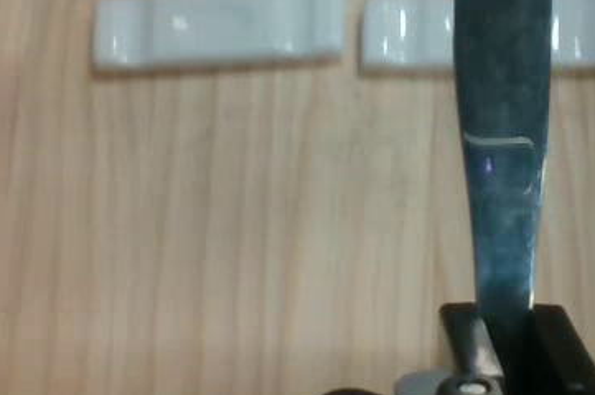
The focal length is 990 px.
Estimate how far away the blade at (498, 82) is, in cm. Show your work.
Actual span ≈ 1.5 cm
Edges: (457, 82), (549, 84)
Span in the image = √((549 - 457)² + (84 - 82)²) = 92 px
Depth = focal length × actual span / span in the image = 990 × 1.5 / 92 = 16.1 cm
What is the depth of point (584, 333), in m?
0.398
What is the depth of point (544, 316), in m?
0.171
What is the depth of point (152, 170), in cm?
44.1
